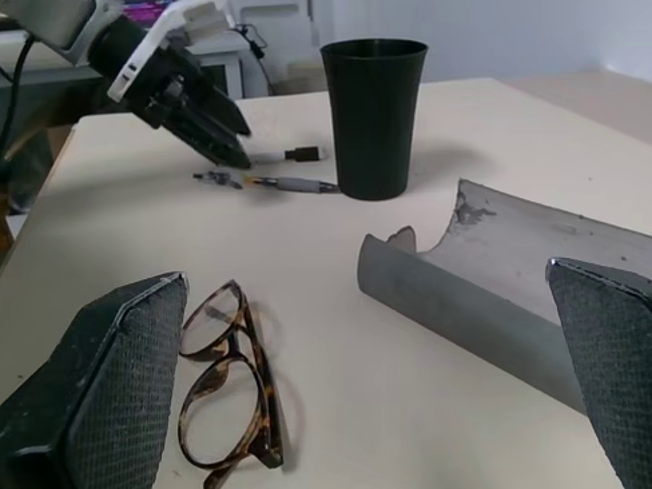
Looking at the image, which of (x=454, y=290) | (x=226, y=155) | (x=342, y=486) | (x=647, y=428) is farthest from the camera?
(x=226, y=155)

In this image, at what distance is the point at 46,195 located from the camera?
0.47 meters

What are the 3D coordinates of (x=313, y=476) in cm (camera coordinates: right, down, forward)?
(-0.5, 9.6, 21.6)

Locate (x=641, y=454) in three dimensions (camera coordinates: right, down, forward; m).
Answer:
(0.044, 0.030, 0.074)

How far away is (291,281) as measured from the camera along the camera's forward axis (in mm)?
340

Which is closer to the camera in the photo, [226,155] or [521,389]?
[521,389]

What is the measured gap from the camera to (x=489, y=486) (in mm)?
208

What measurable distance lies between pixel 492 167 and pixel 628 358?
0.44 meters

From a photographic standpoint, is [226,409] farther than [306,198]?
No

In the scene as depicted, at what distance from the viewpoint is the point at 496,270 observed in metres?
0.34

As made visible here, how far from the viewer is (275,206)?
43.6 cm

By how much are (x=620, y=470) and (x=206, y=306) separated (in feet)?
0.88

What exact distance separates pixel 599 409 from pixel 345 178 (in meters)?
0.37

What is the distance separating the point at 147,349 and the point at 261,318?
229mm

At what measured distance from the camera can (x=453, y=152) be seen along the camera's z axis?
53.0 cm

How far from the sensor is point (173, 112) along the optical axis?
0.40 metres

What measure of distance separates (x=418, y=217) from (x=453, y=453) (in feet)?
0.73

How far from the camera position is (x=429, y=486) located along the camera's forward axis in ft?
0.69

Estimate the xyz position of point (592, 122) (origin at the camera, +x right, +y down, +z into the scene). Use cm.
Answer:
(30.6, -14.0, 61.1)

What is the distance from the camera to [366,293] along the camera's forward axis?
0.32m

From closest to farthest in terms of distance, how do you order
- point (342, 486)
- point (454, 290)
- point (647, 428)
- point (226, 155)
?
point (647, 428) < point (342, 486) < point (454, 290) < point (226, 155)

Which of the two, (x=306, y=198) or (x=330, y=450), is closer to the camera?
(x=330, y=450)

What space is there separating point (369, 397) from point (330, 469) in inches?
1.73
